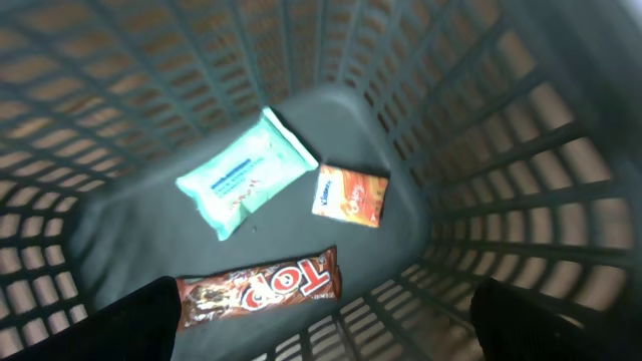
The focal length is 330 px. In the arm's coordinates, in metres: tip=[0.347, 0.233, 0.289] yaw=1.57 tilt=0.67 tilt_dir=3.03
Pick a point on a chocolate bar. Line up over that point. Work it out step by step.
Chocolate bar: at (263, 287)
Going straight down, the gripper lands at: (300, 262)
Gap right in the picture ≈ -0.037 m
Gap up in the picture ≈ -0.025 m
Picture right, in the arm's axes = (cos(yaw), sin(yaw)) = (cos(1.57), sin(1.57)) = (0.001, 1.000)
Picture up, in the arm's axes = (-sin(yaw), cos(yaw)) = (-1.000, 0.001)
Move = gap right × picture right + gap up × picture up = -0.037 × (0.001, 1.000) + (-0.025) × (-1.000, 0.001) = (0.025, -0.037) m
Target = tip + move = (0.347, 0.233) + (0.025, -0.037) = (0.372, 0.196) m
Distance to move = √(0.025² + (-0.037)²) = 0.045 m
Lined up before the move (within 0.02 m)? 0.045 ≥ 0.02, so no
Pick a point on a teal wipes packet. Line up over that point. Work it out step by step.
Teal wipes packet: at (246, 172)
Going straight down, the gripper lands at: (300, 262)
Gap right in the picture ≈ -0.059 m
Gap up in the picture ≈ 0.091 m
Picture right, in the arm's axes = (cos(yaw), sin(yaw)) = (cos(1.57), sin(1.57)) = (0.001, 1.000)
Picture up, in the arm's axes = (-sin(yaw), cos(yaw)) = (-1.000, 0.001)
Move = gap right × picture right + gap up × picture up = -0.059 × (0.001, 1.000) + 0.091 × (-1.000, 0.001) = (-0.091, -0.059) m
Target = tip + move = (0.347, 0.233) + (-0.091, -0.059) = (0.256, 0.174) m
Distance to move = √((-0.091)² + (-0.059)²) = 0.108 m
Lined up before the move (within 0.02 m)? 0.108 ≥ 0.02, so no
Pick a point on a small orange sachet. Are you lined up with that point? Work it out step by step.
Small orange sachet: at (350, 196)
Going straight down, the gripper lands at: (300, 262)
Gap right in the picture ≈ 0.052 m
Gap up in the picture ≈ 0.070 m
Picture right, in the arm's axes = (cos(yaw), sin(yaw)) = (cos(1.57), sin(1.57)) = (0.001, 1.000)
Picture up, in the arm's axes = (-sin(yaw), cos(yaw)) = (-1.000, 0.001)
Move = gap right × picture right + gap up × picture up = 0.052 × (0.001, 1.000) + 0.070 × (-1.000, 0.001) = (-0.070, 0.052) m
Target = tip + move = (0.347, 0.233) + (-0.070, 0.052) = (0.277, 0.285) m
Distance to move = √((-0.070)² + 0.052²) = 0.087 m
Lined up (within 0.02 m)? 0.087 ≥ 0.02, so no
